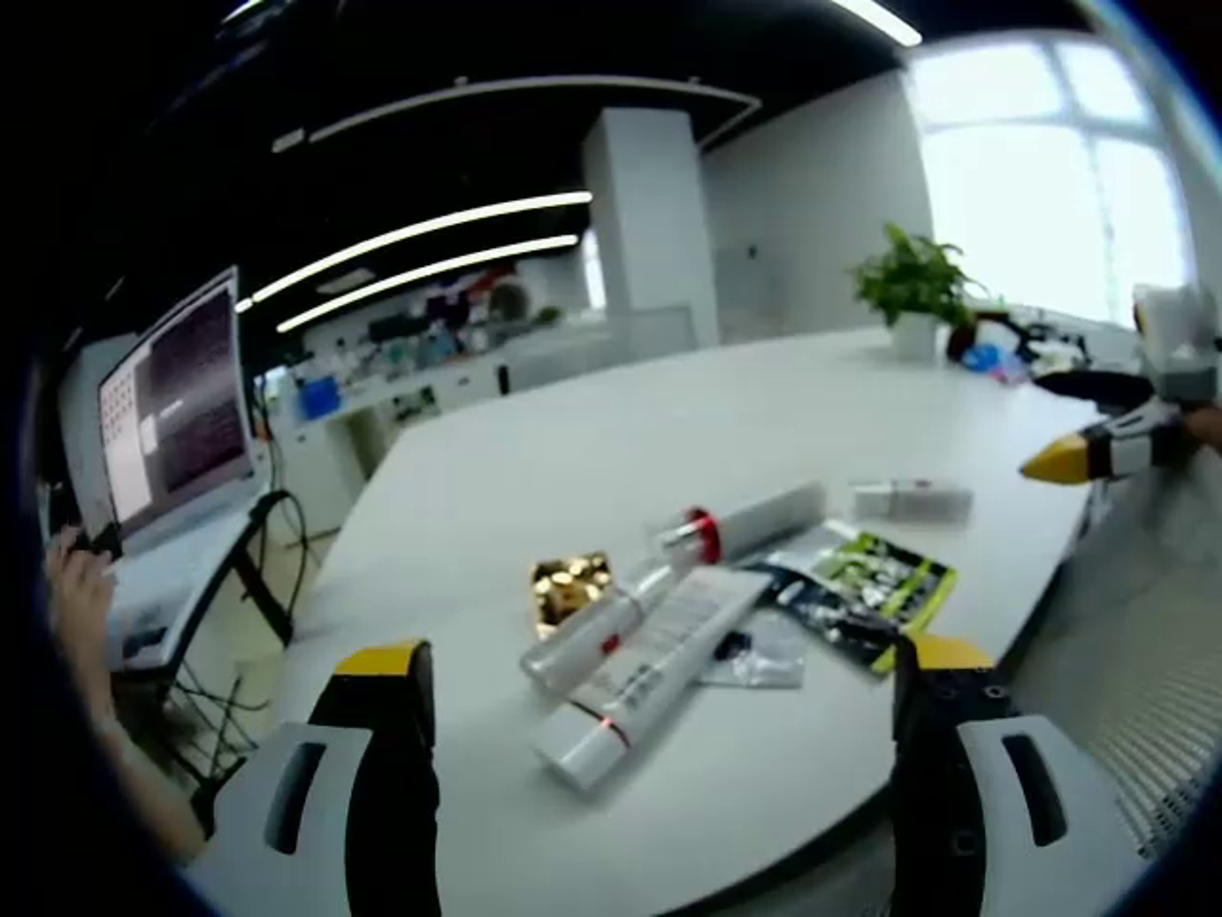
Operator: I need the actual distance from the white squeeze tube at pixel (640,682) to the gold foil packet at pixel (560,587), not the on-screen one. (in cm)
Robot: Approx. 11.7 cm
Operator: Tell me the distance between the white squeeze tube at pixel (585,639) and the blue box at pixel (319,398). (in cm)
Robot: Approx. 282.8 cm
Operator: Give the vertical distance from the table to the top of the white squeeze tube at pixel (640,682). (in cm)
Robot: Approx. 3.0 cm
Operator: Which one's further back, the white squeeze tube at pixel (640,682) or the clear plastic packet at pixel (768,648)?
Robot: The clear plastic packet
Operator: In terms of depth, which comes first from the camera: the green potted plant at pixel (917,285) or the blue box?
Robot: The green potted plant
